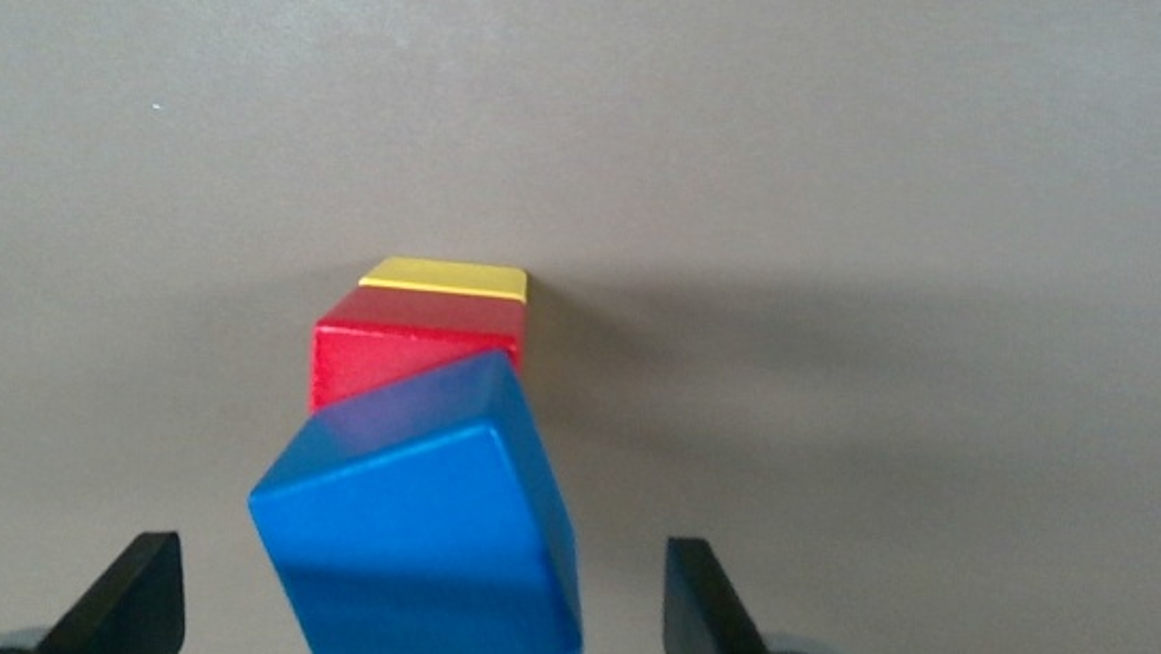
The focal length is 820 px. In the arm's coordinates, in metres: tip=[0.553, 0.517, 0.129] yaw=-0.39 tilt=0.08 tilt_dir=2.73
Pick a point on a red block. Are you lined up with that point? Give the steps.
Red block: at (380, 336)
Going straight down, the gripper lands at: (433, 559)
Error right in the picture ≈ -0.015 m
Error up in the picture ≈ 0.039 m
Picture right, in the arm's axes = (cos(yaw), sin(yaw)) = (cos(-0.39), sin(-0.39)) = (0.925, -0.380)
Picture up, in the arm's axes = (-sin(yaw), cos(yaw)) = (0.380, 0.925)
Move = error right × picture right + error up × picture up = -0.015 × (0.925, -0.380) + 0.039 × (0.380, 0.925) = (0.001, 0.042) m
Target = tip + move = (0.553, 0.517) + (0.001, 0.042) = (0.554, 0.559) m
Length of the move = √(0.001² + 0.042²) = 0.042 m
Lined up (within 0.02 m)? 0.042 ≥ 0.02, so no
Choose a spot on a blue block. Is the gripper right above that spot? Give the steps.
Blue block: at (412, 523)
Going straight down, the gripper lands at: (433, 559)
Error right in the picture ≈ -0.001 m
Error up in the picture ≈ 0.015 m
Picture right, in the arm's axes = (cos(yaw), sin(yaw)) = (cos(-0.39), sin(-0.39)) = (0.925, -0.380)
Picture up, in the arm's axes = (-sin(yaw), cos(yaw)) = (0.380, 0.925)
Move = error right × picture right + error up × picture up = -0.001 × (0.925, -0.380) + 0.015 × (0.380, 0.925) = (0.005, 0.014) m
Target = tip + move = (0.553, 0.517) + (0.005, 0.014) = (0.558, 0.531) m
Length of the move = √(0.005² + 0.014²) = 0.015 m
Lined up (within 0.02 m)? 0.015 < 0.02, so yes
